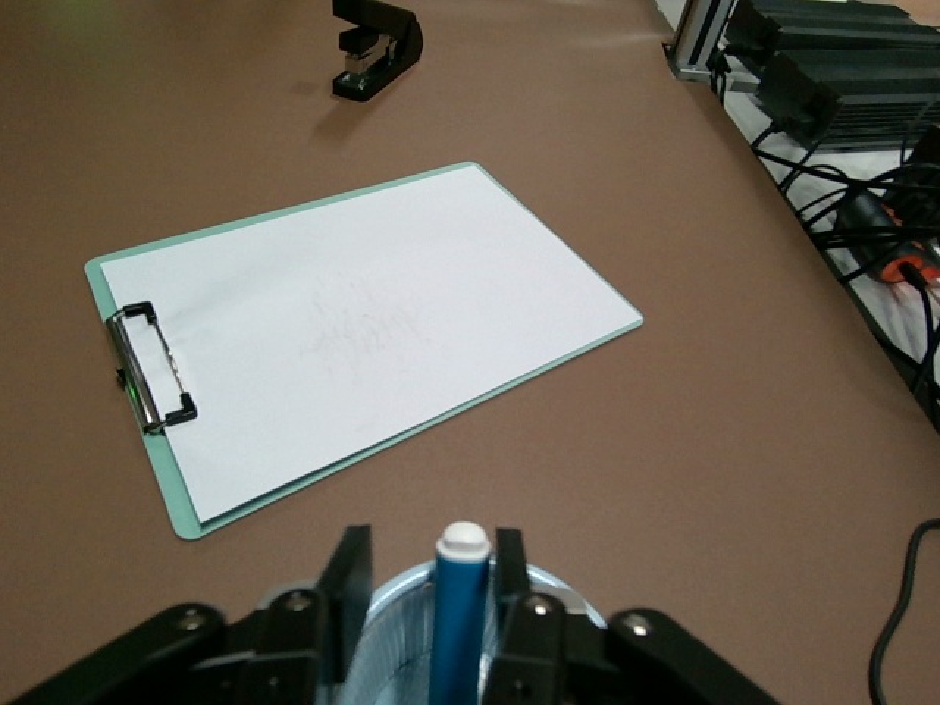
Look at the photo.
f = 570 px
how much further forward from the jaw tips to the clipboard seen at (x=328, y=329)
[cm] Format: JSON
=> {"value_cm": 19.8}
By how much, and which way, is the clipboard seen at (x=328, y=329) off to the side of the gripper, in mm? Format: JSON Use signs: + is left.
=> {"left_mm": 78}
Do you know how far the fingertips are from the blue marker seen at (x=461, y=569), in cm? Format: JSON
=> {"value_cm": 1.6}
